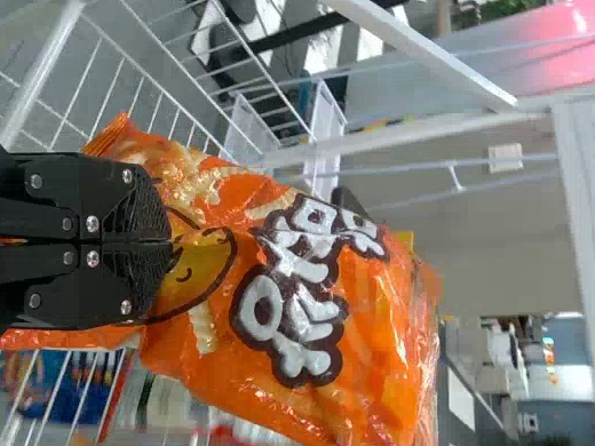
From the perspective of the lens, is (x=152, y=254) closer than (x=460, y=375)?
Yes

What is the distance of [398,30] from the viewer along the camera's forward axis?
1.205 ft

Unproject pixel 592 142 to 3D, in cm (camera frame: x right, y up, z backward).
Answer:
(25.2, 7.0, -37.3)

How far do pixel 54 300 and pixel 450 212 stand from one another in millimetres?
1676

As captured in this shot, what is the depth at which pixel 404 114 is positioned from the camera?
2.085 meters

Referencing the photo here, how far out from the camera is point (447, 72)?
39.7 centimetres

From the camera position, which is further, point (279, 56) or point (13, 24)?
point (279, 56)

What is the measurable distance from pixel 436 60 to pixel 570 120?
13.4cm

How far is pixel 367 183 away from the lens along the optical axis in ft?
6.120

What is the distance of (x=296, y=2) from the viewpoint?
3010mm

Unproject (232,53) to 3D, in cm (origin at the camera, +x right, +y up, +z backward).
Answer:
(-30.2, 80.1, -216.6)

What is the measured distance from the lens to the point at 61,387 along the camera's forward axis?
39.5 centimetres

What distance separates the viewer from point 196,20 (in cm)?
207.0

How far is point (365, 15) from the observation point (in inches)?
14.22

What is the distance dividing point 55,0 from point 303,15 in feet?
9.716

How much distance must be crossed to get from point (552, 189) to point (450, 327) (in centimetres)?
460.4

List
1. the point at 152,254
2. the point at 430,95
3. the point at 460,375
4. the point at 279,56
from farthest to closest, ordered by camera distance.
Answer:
the point at 460,375, the point at 279,56, the point at 430,95, the point at 152,254

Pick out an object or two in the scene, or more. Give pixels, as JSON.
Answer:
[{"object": "orange bag", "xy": [341, 344]}]
